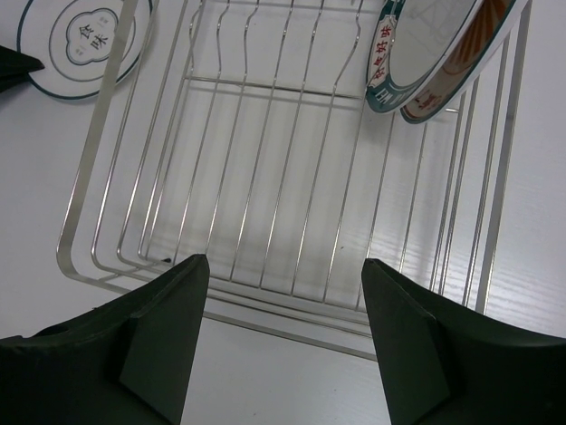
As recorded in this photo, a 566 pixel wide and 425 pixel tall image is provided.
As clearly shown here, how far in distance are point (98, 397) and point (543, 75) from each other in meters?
0.42

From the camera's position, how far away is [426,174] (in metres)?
0.34

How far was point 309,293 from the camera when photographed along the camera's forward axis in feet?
1.12

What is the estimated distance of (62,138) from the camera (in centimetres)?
42.2

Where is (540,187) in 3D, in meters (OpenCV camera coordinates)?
(0.235, -0.023, 0.318)

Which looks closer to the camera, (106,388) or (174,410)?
(106,388)

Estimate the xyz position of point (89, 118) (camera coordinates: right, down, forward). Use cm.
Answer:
(-22.7, -11.1, 42.0)

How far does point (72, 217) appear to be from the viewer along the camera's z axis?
27.2 centimetres

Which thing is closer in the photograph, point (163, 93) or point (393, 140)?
point (393, 140)

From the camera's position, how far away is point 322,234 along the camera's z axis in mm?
348

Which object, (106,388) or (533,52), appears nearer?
(106,388)

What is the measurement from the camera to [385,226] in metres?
0.34

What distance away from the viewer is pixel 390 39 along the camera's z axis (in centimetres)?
32.8

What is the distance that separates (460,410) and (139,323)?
73 mm

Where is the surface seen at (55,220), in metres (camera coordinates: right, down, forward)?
(-0.259, 0.009, 0.407)

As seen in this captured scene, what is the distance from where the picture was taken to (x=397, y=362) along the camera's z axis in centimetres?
10.8

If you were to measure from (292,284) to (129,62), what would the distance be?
31.9cm

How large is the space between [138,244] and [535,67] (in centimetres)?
43.6

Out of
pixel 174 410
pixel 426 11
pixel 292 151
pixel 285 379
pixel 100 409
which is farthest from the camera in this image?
pixel 292 151

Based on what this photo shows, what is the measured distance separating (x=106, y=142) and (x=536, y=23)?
46.7 centimetres

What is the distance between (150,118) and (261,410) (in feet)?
1.08

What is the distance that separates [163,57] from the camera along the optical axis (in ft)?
1.36

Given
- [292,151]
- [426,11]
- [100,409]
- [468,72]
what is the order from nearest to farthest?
[100,409] → [468,72] → [426,11] → [292,151]
